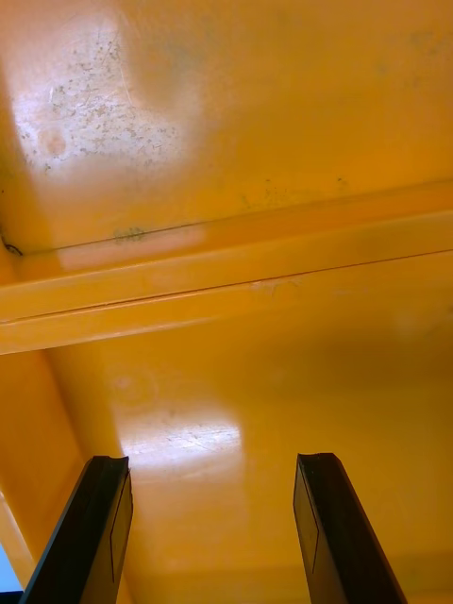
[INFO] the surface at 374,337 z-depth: 9 inches
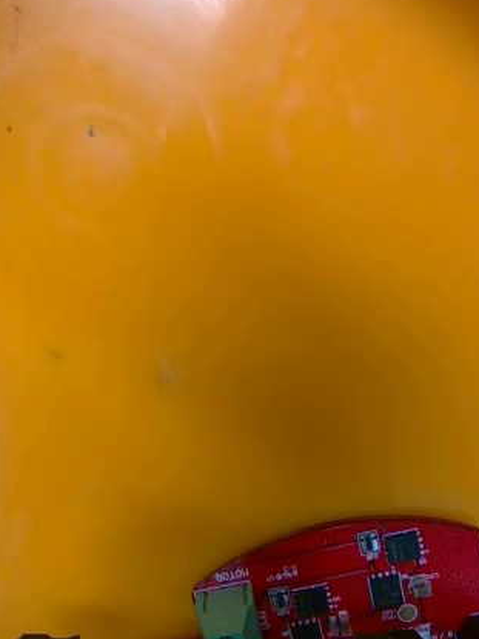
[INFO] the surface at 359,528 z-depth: 4 inches
